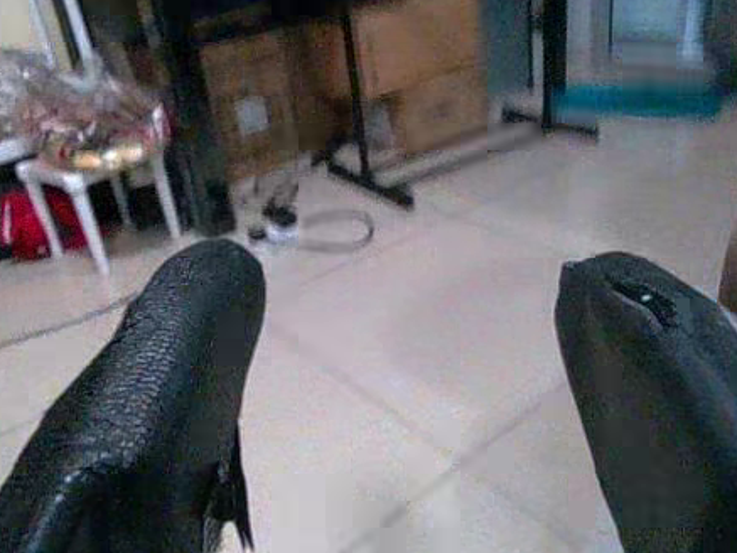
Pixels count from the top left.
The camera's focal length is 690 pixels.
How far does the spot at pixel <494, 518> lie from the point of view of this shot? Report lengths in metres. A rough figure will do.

I'd say 0.87 metres.

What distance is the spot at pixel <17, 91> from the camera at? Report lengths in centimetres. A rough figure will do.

Roughly 143 centimetres from the viewpoint.

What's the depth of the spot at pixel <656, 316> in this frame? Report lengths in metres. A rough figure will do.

Roughly 0.08 metres.

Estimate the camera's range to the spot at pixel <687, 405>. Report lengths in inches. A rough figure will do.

The spot at pixel <687, 405> sits about 3 inches away.

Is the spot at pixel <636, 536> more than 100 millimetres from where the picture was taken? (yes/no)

no

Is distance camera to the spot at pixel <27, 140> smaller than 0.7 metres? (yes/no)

no

